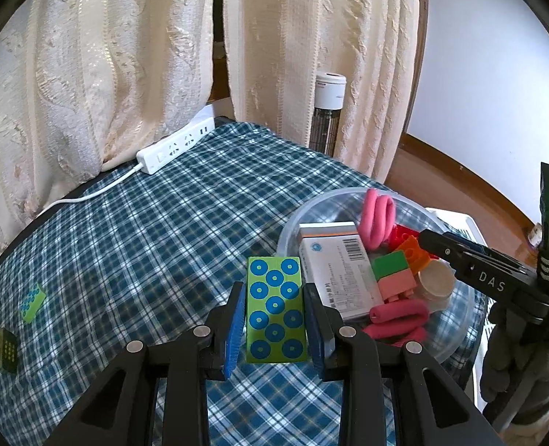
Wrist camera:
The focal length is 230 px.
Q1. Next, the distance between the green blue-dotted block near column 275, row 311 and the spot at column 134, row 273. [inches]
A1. 7.7 inches

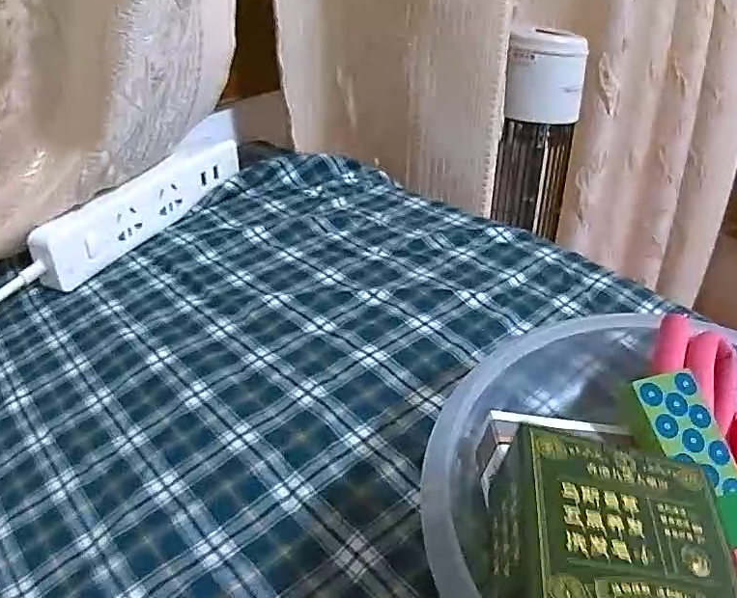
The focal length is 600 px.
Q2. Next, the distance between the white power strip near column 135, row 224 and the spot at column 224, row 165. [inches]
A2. 3.8 inches

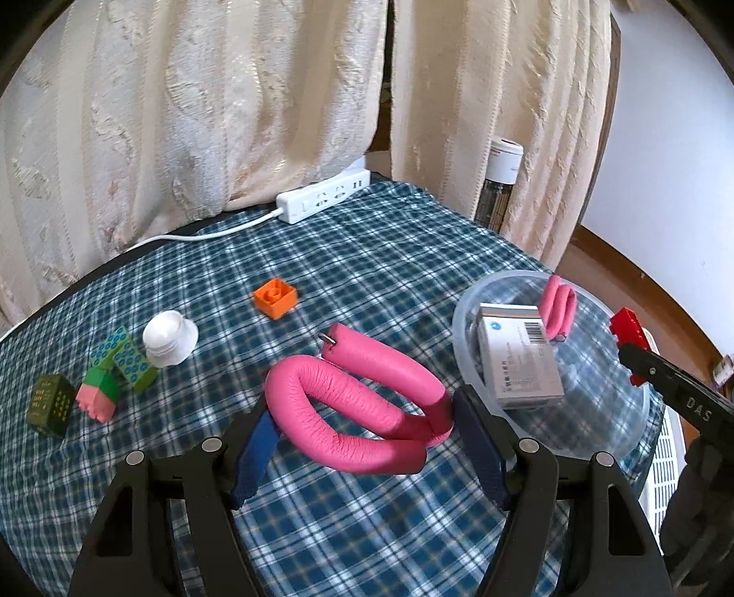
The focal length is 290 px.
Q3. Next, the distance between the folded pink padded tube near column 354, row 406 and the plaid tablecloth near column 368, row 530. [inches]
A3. 4.5 inches

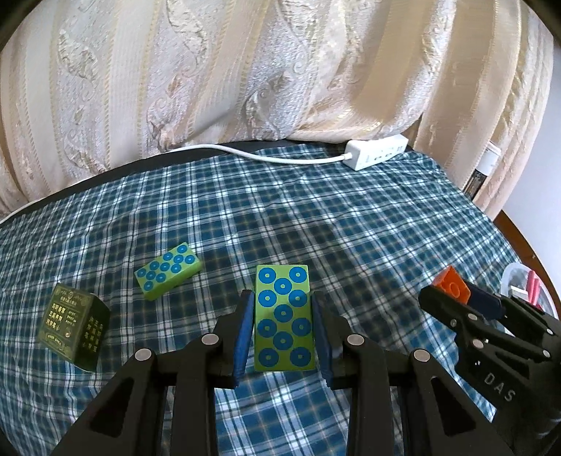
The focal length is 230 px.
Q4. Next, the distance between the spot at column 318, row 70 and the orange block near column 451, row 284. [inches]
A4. 12.2 inches

